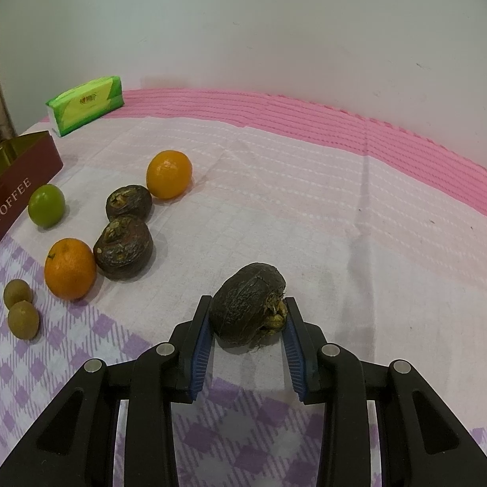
- How broad is the dark fruit seen at column 248, row 310, in centimetres?
- Best guess: 3.4cm.
- depth check: the green fruit seen at column 46, row 206 vs the dark fruit seen at column 248, row 310, which is farther
- That's the green fruit.
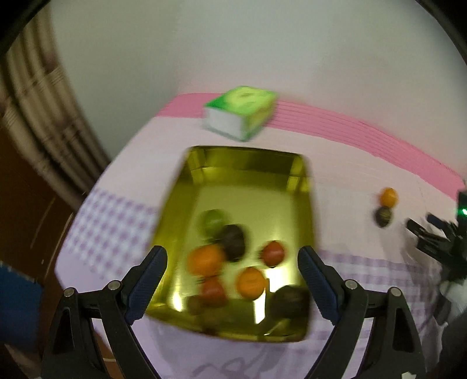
- How broad is the green fruit seen at column 214, row 219, in centimetres?
- Best guess: 2.9cm.
